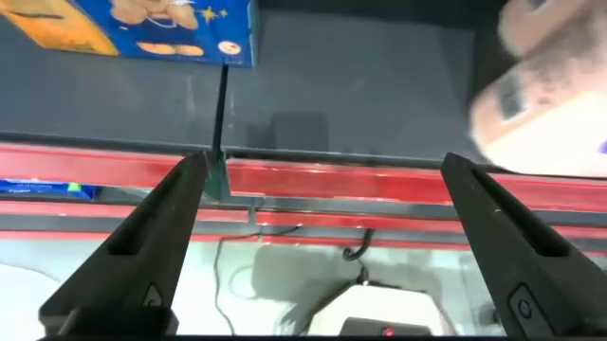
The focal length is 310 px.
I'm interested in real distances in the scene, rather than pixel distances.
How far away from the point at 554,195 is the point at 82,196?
2.317ft

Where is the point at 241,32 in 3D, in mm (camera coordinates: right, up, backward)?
(-44, 98, -214)

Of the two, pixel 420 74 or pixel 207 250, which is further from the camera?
pixel 207 250

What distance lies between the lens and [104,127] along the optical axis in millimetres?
234

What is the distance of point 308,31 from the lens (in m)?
0.275

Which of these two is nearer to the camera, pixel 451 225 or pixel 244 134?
pixel 244 134

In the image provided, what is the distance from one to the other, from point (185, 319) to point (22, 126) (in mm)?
1029

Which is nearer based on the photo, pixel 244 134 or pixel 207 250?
pixel 244 134

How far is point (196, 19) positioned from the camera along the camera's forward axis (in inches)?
7.96

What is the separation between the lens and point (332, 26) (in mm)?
278

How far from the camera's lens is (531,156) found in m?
0.235

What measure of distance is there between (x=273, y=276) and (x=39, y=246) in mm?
796

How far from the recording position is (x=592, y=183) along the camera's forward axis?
0.265 metres

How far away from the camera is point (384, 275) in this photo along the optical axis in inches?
46.15

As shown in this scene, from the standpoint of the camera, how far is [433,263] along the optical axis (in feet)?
3.932

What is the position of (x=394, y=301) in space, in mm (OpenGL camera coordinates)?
(271, -386, -950)

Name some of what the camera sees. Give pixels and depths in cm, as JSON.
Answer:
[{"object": "blue bear box", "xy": [142, 24], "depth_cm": 20.8}, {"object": "white pack", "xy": [550, 104], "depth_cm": 19.4}]

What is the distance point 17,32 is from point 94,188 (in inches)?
16.34
